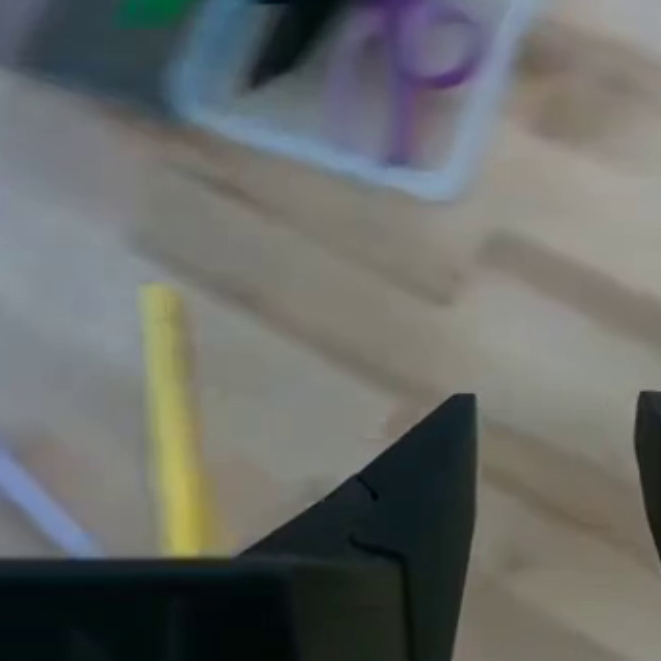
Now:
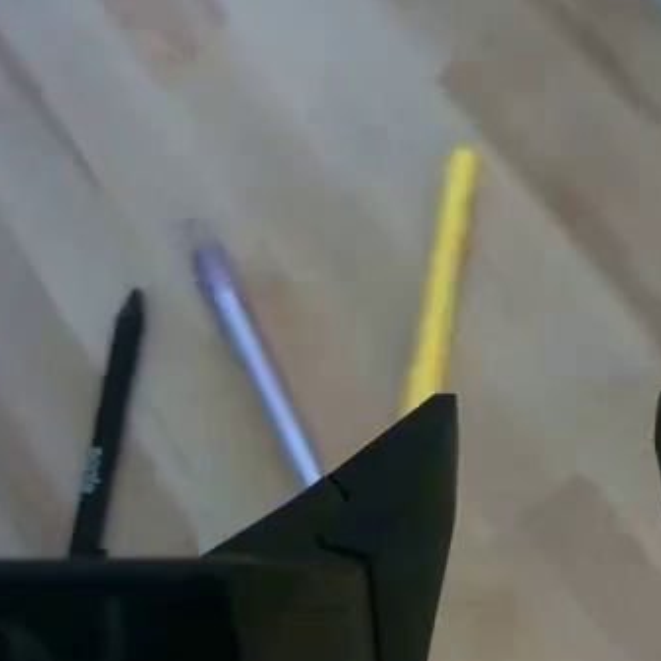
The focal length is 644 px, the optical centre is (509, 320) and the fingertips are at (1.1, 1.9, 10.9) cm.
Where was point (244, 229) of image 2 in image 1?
out of view
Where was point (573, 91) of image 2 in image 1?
[220, 221]
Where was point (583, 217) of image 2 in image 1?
[257, 299]
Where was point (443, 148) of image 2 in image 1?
[141, 290]
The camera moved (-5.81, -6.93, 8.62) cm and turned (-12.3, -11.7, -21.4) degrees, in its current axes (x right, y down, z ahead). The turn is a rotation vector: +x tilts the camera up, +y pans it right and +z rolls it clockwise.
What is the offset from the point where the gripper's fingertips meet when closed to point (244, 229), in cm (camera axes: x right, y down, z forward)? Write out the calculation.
In image 1: out of view, so can't triangulate
Estimated depth ≈ 24.2 cm
Right of the camera = (x − centre x) × depth / focal length = (244 − 509) × 24.2 / 644 = -10.0 cm
Down from the camera = (y − centre y) × depth / focal length = (229 − 320) × 24.2 / 644 = -3.4 cm
From the fingertips = (right, down, depth) − fingertips = (-10.0, -3.4, 24.2) − (1.1, 1.9, 10.9) = (-11.1, -5.3, 13.3) cm
Between the fingers? no
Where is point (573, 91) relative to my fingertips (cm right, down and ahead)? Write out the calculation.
In image 1: (220, 221)
Lens distortion: small
With the camera's turn undone = (220, 221) rotated by (12.3, 11.7, 21.4) degrees = (430, 8)
Disparity in x = 430 − 573 = -143 px
Pixels from centre = 430 − 509 = -79 px
Depth = (focal length × move right − pixels from centre × move ahead) / disparity = (644 × (-5.81) − (-79) × 8.62) / (-143) = (-3741.64 − (-680.98)) / (-143) = -3060.66 / (-143) = 21.4 cm
Right of the camera = (x − centre x) × depth / focal length = (573 − 509) × 21.4 / 644 = 2.1 cm
Down from the camera = (y − centre y) × depth / focal length = (91 − 320) × 21.4 / 644 = -7.6 cm
From the fingertips = (right, down, depth) − fingertips = (2.1, -7.6, 21.4) − (1.1, 1.9, 10.9) = (1.0, -9.5, 10.5) cm
Between the fingers? no
